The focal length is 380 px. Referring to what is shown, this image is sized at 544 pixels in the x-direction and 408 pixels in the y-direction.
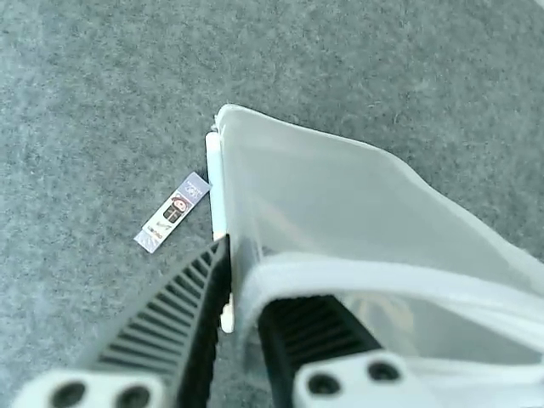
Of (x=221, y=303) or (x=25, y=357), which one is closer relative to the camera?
(x=221, y=303)

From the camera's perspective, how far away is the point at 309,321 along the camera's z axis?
9.4 centimetres

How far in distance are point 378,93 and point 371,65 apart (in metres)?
0.021

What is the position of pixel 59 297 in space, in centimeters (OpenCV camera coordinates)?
(-13.7, 5.8, 24.8)

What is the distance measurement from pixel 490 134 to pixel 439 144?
4.6cm

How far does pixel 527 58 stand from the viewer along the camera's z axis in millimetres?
311

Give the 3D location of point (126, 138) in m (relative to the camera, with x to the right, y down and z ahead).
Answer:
(-0.097, -0.046, 0.256)

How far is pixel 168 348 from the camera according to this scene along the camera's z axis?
8.4cm

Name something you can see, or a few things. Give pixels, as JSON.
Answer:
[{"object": "pouch", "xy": [340, 205]}]

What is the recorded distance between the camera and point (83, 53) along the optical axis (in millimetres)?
252

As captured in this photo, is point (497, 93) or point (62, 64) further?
point (497, 93)

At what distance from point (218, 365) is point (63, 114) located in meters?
0.197

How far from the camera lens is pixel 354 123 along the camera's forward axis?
0.284m

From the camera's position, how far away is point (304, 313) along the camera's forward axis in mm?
97

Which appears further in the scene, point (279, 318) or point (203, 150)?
point (203, 150)

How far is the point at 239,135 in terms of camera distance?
249mm

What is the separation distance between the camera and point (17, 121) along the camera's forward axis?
24.5 cm

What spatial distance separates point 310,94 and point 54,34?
17.4 centimetres
